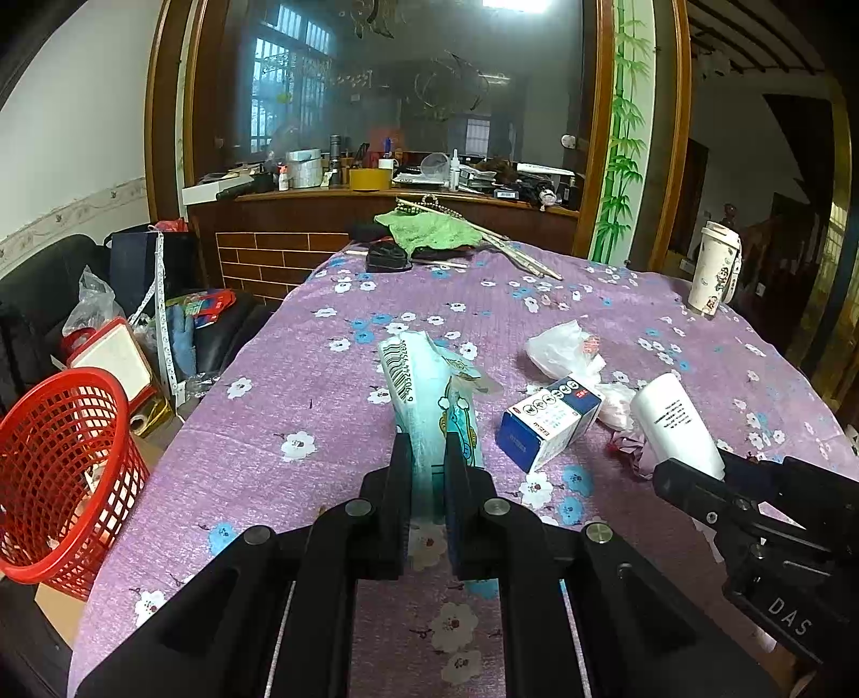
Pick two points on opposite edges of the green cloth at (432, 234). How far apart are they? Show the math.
True size ≈ 14.5 cm
Edges: (391, 233), (481, 236)
Size in the image = √((481 − 391)² + (236 − 233)²) = 90 px
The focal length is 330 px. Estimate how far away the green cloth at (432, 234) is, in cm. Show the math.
Depth = focal length × true size ÷ size in the image = 330 × 14.5 ÷ 90 = 53.2 cm
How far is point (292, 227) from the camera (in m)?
0.799
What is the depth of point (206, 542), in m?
0.132
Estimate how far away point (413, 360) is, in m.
0.120
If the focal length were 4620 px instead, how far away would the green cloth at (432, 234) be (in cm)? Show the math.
Depth = focal length × true size ÷ size in the image = 4620 × 14.5 ÷ 90 = 744.3 cm
